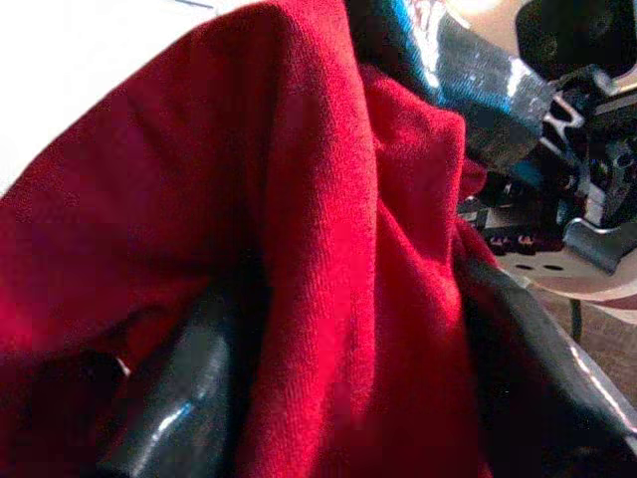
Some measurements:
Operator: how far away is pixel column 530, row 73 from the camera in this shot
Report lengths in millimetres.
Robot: I'd say 89 mm.
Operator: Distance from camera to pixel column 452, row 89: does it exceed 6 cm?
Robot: Yes.
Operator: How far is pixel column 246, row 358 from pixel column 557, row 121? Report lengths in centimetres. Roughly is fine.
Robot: It comes to 9 cm.
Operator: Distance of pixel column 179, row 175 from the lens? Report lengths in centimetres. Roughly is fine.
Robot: About 8 cm from the camera.
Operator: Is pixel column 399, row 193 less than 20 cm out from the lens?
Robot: Yes.
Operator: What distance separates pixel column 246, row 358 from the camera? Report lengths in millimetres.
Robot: I'd say 66 mm.
